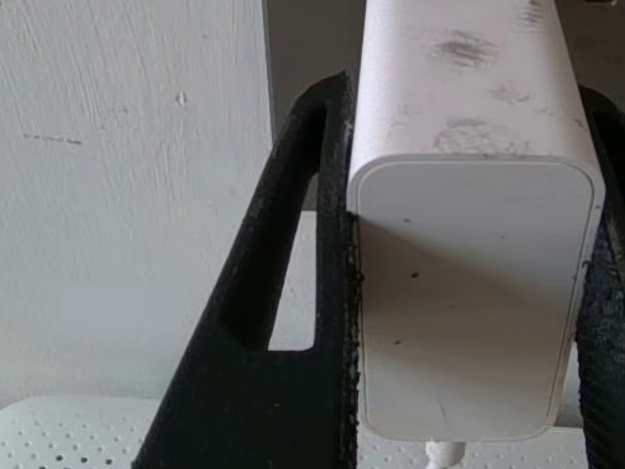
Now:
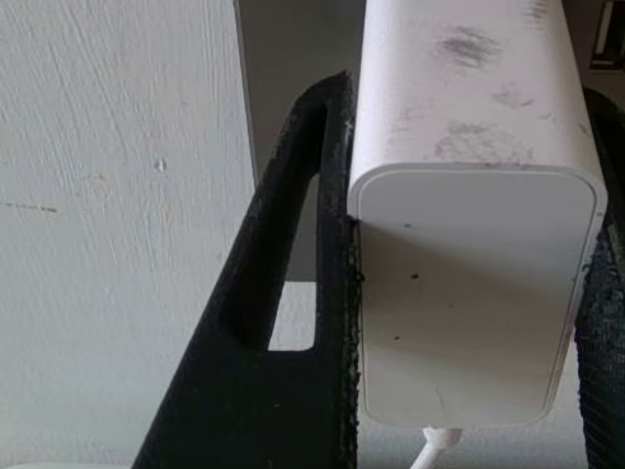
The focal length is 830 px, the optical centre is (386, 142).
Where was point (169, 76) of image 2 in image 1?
[192, 10]
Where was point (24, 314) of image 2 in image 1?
[46, 248]
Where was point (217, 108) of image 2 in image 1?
[236, 42]
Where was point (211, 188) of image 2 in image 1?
[228, 121]
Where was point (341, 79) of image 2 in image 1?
on the gripper
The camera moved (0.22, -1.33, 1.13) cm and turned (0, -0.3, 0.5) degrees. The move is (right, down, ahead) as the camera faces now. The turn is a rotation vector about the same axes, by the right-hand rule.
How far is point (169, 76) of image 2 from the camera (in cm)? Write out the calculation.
In image 1: (192, 10)
Lens distortion: small
Corrected for the turn = (192, 10) rotated by (0, 0.3, -0.5) degrees = (195, 12)
Parallax in y = 12 - 76 = -64 px
Pixels from centre = 12 - 142 = -130 px
Depth = (focal length * move down - pixels from centre * move ahead) / parallax = (830 * (-1.33) - (-130) * 1.13) / (-64) = (-1103.9 - (-146.9)) / (-64) = -957 / (-64) = 15.0 cm
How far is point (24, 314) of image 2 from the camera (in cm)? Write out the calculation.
In image 1: (46, 248)
Lens distortion: small
Corrected for the turn = (46, 248) rotated by (0, 0.3, -0.5) degrees = (52, 251)
Parallax in y = 251 - 314 = -63 px
Pixels from centre = 251 - 142 = 109 px
Depth = (focal length * move down - pixels from centre * move ahead) / parallax = (830 * (-1.33) - 109 * 1.13) / (-63) = (-1103.9 - 123.17) / (-63) = -1227.07 / (-63) = 19.5 cm
